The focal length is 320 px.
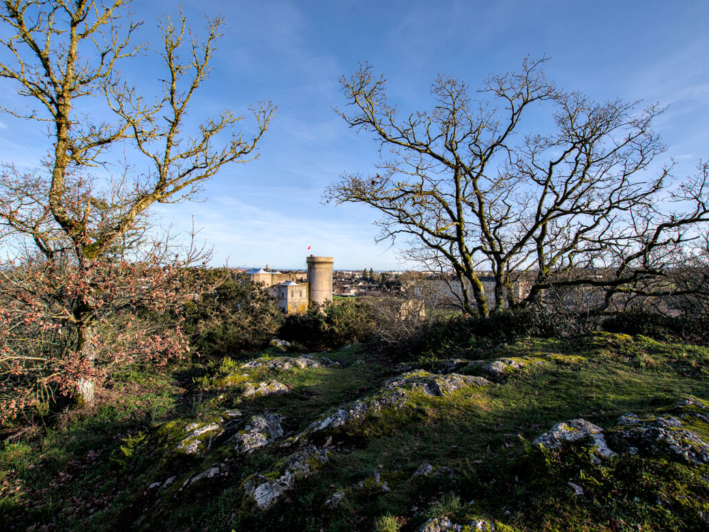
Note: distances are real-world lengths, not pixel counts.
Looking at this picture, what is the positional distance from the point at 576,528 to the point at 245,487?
126 inches

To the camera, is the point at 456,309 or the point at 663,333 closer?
the point at 663,333

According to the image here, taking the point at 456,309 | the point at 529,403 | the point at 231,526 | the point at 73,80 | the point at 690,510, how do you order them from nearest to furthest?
the point at 690,510, the point at 231,526, the point at 529,403, the point at 73,80, the point at 456,309

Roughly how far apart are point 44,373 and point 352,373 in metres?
7.09

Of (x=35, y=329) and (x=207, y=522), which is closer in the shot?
(x=207, y=522)

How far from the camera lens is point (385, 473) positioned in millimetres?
3606

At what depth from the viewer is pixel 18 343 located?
691 cm

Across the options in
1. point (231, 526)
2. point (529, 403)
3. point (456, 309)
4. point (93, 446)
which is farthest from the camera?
point (456, 309)

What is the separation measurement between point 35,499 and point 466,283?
13149 mm

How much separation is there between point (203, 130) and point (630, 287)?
14.0 m

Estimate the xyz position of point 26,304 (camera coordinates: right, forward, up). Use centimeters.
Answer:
(-603, 629, -71)

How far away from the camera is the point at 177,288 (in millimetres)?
9457

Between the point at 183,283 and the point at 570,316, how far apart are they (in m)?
10.9

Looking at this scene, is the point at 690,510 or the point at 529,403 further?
the point at 529,403

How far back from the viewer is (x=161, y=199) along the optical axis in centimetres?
878

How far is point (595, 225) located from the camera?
11.3 m

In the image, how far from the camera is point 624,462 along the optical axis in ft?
8.58

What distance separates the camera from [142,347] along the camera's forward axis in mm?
7516

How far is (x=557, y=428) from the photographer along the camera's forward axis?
3321 mm

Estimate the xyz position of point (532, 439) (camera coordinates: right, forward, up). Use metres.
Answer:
(2.17, 3.84, -2.10)

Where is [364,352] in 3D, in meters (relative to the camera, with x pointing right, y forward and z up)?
(0.46, 13.54, -3.62)

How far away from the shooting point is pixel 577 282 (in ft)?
33.8

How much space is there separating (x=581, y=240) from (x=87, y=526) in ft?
47.0
